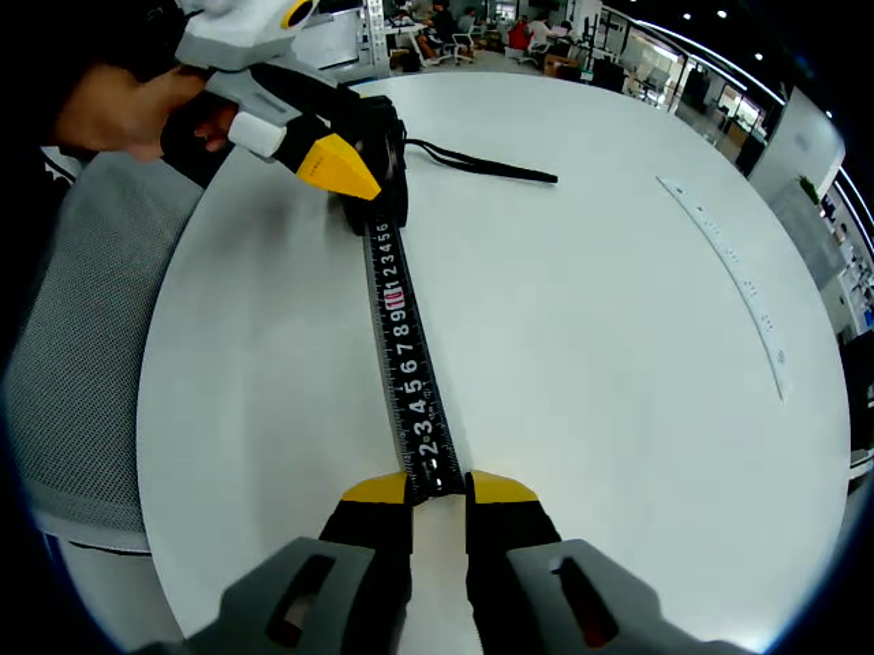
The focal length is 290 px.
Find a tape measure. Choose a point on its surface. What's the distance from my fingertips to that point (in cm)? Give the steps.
Where the fingertips would meet: pixel (450, 468), depth ≈ 12.5 cm
Tape measure: pixel (424, 440), depth ≈ 11.3 cm
Ahead = object depth − fingertip depth = 11.3 − 12.5 = -1.2 cm
Right of the fingertips ≈ -1.1 cm
Down from the fingertips ≈ -1.9 cm
Straight-line distance = √(ahead² + right² + down²) = √((-1.2)² + (-1.1)² + (-1.9)²) = 2.5 cm
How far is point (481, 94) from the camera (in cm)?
33.4
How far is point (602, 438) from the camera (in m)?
0.13
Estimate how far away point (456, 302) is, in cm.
16.8
